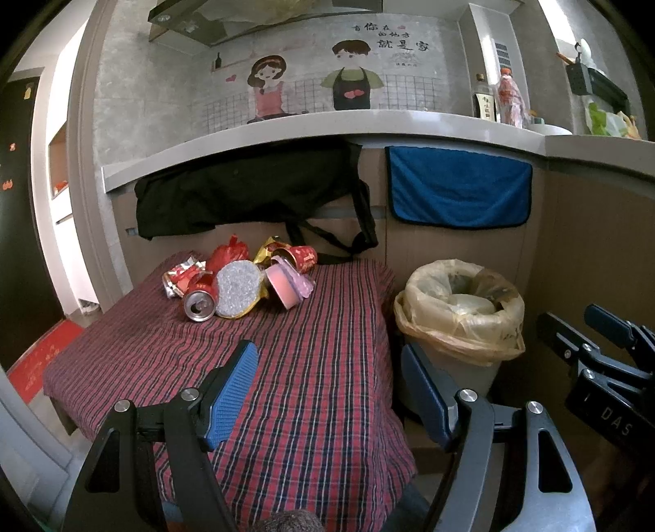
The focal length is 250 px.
the surface at (480,272) z-depth: 46.9 cm
the surface at (162,177) z-depth: 55.8 cm
the surface at (323,68) z-depth: 82.6 cm
